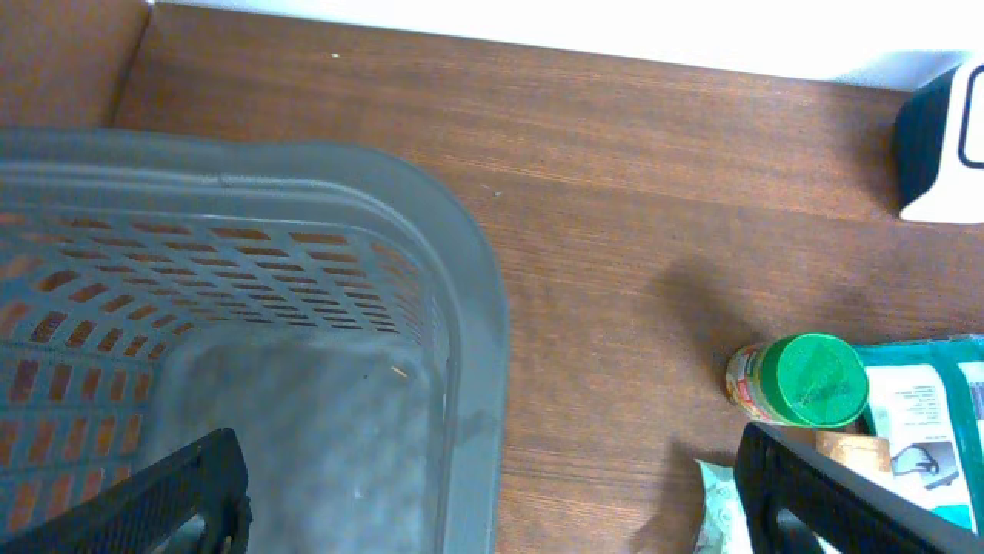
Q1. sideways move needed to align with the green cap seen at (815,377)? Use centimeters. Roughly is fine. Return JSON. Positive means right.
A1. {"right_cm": 23}

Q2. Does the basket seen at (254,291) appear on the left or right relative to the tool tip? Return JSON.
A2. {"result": "left"}

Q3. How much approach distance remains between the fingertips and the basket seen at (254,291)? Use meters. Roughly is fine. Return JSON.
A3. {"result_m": 0.20}

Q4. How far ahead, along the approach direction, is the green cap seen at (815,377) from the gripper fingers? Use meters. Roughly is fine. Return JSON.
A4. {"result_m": 0.22}

